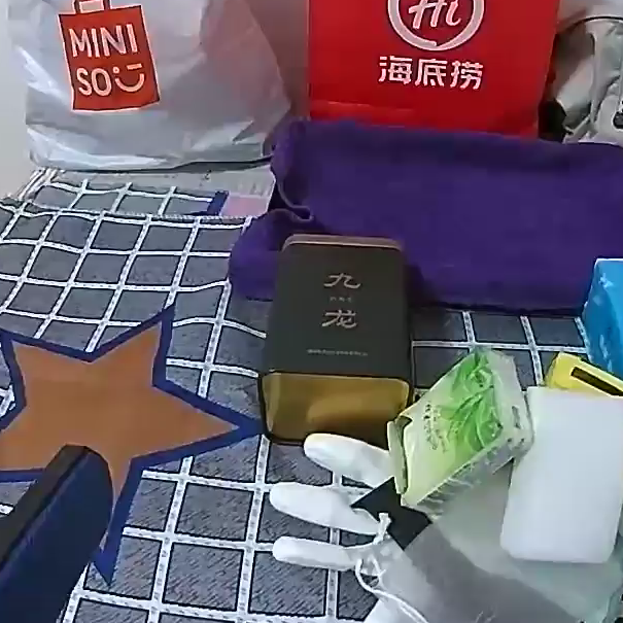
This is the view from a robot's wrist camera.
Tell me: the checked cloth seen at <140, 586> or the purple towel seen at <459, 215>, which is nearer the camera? checked cloth
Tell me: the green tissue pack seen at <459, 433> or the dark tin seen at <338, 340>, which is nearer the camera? green tissue pack
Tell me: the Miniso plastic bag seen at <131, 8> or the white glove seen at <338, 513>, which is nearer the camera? white glove
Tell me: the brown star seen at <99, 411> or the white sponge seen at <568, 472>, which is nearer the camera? white sponge
